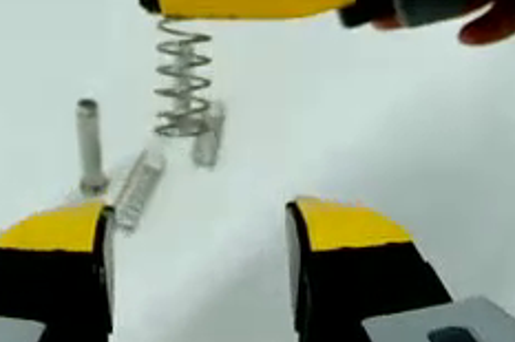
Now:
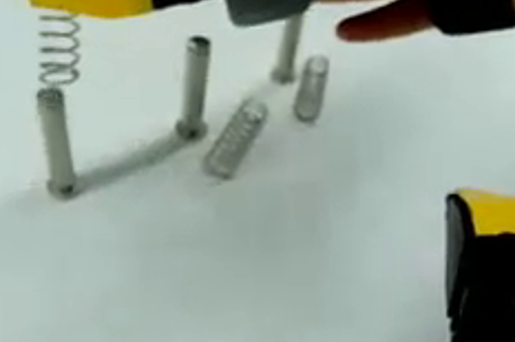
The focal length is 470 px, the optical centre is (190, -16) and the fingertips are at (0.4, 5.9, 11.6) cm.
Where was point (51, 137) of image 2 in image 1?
out of view
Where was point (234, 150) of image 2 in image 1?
[136, 202]
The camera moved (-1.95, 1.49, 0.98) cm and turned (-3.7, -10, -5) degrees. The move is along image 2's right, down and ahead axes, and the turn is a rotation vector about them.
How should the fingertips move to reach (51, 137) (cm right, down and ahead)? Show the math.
In image 1: out of view, so can't triangulate
Depth ≈ 18.0 cm
Right of the camera ≈ -5.7 cm
Down from the camera ≈ 6.3 cm
Offset = (right, down, depth) - fingertips = (-5.7, 6.3, 18.0) - (0.4, 5.9, 11.6) = (-6.1, 0.4, 6.4) cm
Between the fingers? no
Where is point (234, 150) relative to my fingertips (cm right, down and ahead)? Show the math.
In image 1: (136, 202)
Lens distortion: too large to triangulate
Depth ≈ 22.6 cm
Right of the camera ≈ 2.2 cm
Down from the camera ≈ 8.4 cm
Offset = (right, down, depth) - fingertips = (2.2, 8.4, 22.6) - (0.4, 5.9, 11.6) = (1.8, 2.5, 11.0) cm
Between the fingers? no
